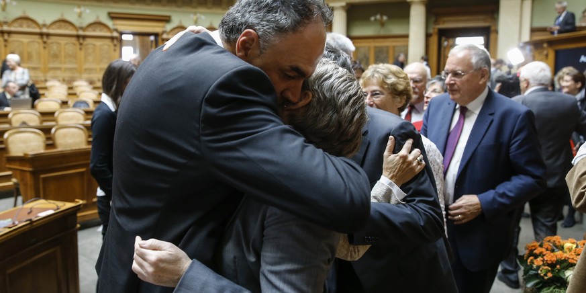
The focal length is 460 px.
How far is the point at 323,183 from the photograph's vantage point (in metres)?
0.82

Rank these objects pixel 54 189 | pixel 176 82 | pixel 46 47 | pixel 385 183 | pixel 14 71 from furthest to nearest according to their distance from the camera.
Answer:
pixel 46 47
pixel 14 71
pixel 54 189
pixel 385 183
pixel 176 82

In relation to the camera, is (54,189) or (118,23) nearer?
(54,189)

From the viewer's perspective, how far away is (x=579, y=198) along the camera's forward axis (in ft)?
4.22

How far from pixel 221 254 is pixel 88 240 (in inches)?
157

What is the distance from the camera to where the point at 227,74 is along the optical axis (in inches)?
34.4

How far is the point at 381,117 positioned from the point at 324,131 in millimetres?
531

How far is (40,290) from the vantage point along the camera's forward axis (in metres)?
2.60

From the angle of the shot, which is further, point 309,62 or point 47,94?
point 47,94

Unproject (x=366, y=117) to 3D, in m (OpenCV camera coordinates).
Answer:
(0.18, -0.07, 1.13)

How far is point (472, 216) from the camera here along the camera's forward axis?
7.69ft

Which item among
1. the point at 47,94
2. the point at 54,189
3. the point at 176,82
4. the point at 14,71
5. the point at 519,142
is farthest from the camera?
the point at 47,94

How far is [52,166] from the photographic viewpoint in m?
4.44

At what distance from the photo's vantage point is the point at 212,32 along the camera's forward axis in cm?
123

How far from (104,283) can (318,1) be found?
85 cm

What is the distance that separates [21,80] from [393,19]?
1045 centimetres

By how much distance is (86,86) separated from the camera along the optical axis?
42.5 feet

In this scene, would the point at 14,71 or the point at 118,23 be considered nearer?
the point at 14,71

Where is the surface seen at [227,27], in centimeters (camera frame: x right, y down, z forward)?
(-15, -28, 107)

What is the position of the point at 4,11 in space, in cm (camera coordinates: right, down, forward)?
(-813, -379, 1304)

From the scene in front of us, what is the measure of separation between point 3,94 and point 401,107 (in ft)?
25.1

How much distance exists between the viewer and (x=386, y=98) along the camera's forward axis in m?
2.24

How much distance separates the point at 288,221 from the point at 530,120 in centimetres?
198
